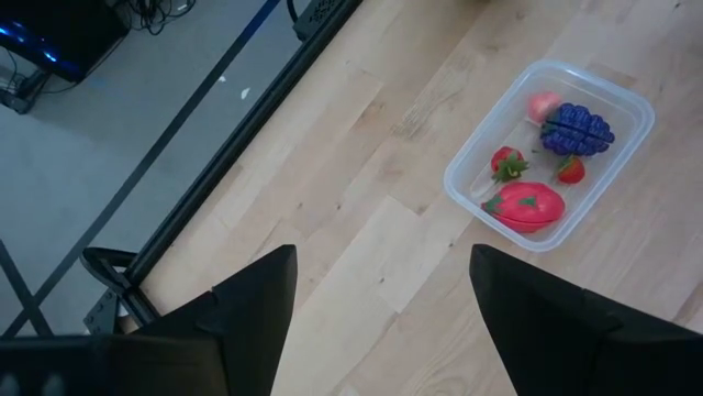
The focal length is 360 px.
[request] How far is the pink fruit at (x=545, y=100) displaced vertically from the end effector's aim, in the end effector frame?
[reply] up 28 millimeters
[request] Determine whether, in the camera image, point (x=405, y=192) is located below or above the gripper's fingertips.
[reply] above
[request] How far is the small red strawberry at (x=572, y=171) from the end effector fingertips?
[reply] approximately 316 millimeters
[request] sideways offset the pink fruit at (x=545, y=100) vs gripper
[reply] right 185 millimeters
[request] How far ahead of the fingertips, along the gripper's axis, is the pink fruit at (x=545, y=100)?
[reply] approximately 281 millimeters
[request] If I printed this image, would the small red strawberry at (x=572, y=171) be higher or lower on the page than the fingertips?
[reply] higher
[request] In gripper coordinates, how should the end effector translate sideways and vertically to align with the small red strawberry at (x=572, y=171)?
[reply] right 203 millimeters / down 35 millimeters
